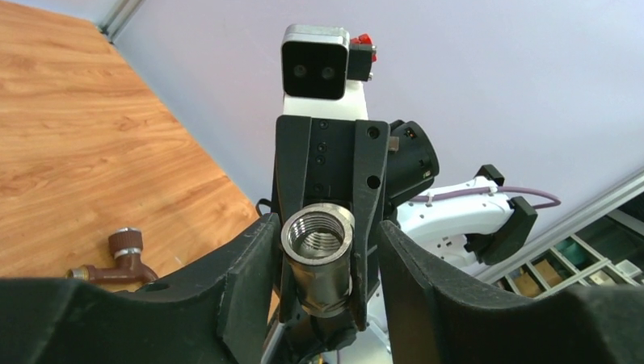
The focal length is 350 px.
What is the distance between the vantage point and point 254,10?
777 mm

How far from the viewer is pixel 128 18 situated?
0.831m

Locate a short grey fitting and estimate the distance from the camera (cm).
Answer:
(320, 265), 12.1 cm

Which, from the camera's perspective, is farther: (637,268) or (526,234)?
(637,268)

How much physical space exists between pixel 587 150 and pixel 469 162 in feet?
0.780

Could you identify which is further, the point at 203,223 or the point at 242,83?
the point at 242,83

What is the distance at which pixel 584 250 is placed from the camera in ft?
15.579

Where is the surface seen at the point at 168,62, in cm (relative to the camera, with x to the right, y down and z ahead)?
(-36.9, -28.8, 84.3)

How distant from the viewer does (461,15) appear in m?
0.699

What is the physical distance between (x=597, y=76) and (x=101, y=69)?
3.217 feet

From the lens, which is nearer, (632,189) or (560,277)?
(632,189)

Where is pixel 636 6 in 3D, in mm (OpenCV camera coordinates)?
(588, -330, 636)

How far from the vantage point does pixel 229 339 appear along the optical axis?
0.258 feet

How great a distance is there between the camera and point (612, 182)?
0.721 metres

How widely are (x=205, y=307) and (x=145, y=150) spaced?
64.5cm

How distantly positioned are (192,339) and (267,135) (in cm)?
80.3

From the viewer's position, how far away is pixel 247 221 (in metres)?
0.745

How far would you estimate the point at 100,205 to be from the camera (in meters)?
0.483
